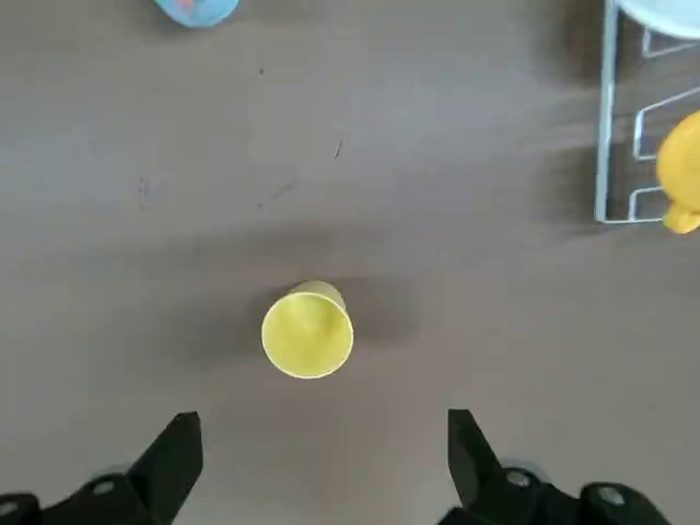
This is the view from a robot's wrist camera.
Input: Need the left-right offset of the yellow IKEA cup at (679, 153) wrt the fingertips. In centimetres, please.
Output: About 21.7 centimetres right.
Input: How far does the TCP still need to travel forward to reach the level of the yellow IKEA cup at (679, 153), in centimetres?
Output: Looks like 12.6 centimetres.
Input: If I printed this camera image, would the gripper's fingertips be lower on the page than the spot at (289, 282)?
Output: Yes.
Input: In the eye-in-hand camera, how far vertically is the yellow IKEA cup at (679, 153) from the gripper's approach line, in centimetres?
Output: Nudge it 11.1 centimetres up.
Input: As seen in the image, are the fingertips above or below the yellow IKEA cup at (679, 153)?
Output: The fingertips appear below the yellow IKEA cup at (679, 153) in the image.
